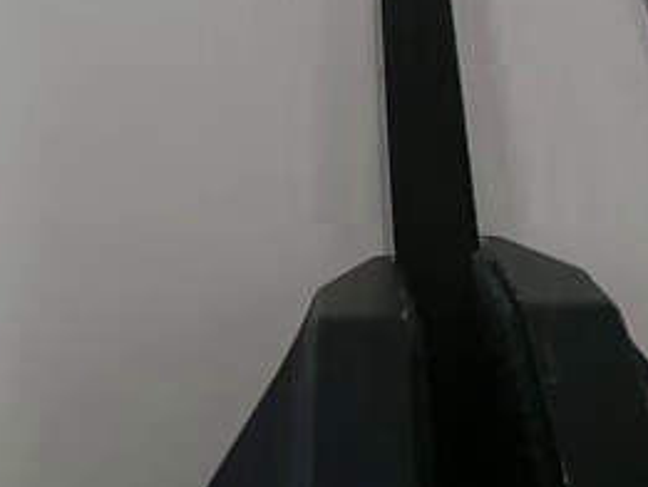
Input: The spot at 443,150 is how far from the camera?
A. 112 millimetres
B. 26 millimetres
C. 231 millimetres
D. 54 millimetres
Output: A
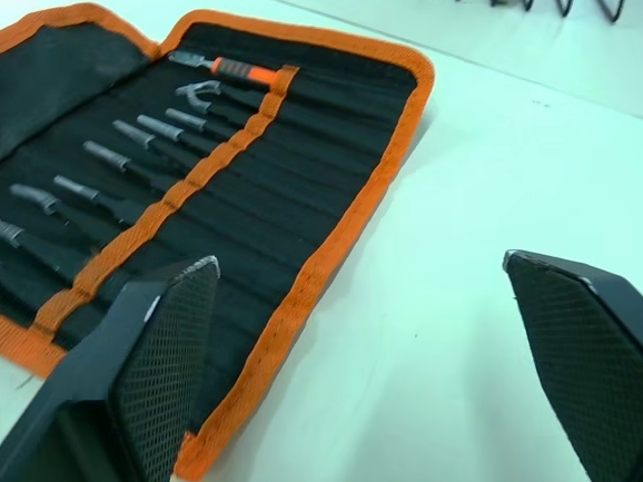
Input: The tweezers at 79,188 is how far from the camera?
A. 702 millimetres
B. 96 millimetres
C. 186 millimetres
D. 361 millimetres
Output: C
